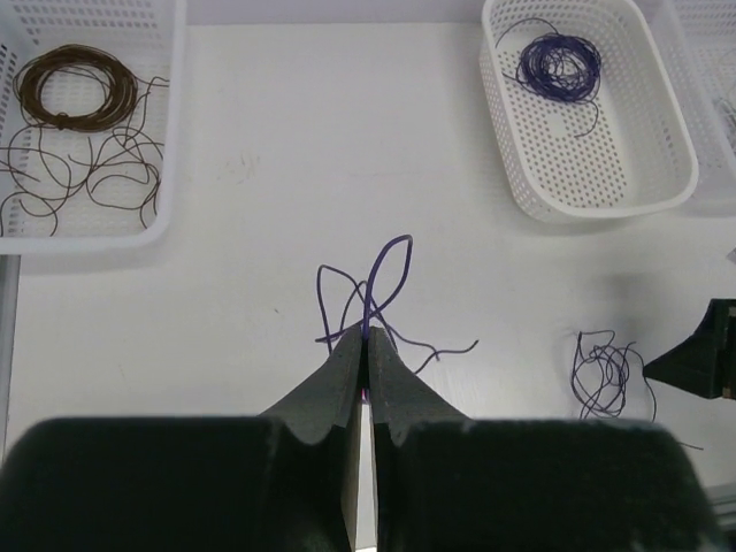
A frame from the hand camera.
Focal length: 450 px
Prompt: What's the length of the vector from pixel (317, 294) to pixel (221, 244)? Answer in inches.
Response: Straight line: 5.4 inches.

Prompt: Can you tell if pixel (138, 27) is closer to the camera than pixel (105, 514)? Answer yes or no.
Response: No

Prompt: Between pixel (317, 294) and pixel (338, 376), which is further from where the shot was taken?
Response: Looks like pixel (317, 294).

